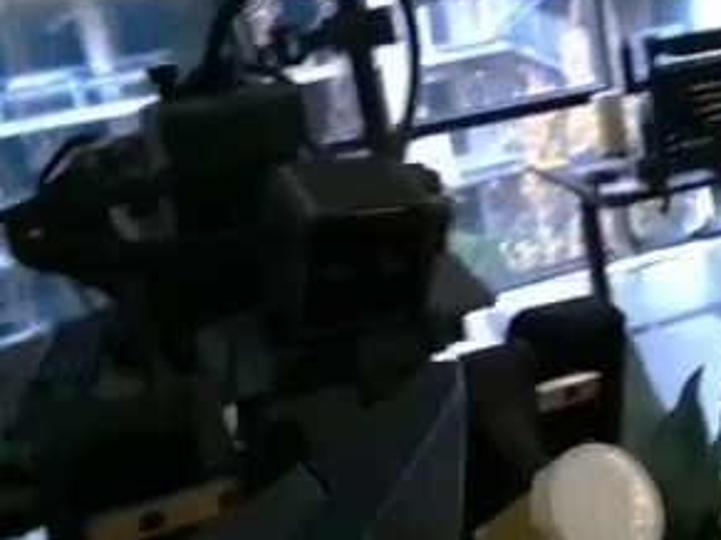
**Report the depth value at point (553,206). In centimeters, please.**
365.7 cm

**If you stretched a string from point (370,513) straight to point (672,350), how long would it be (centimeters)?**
299.5 cm

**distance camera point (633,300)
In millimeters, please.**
3361 mm

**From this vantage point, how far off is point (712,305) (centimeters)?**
311.6 cm

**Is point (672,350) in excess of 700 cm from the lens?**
no

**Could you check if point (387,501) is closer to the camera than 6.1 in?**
yes

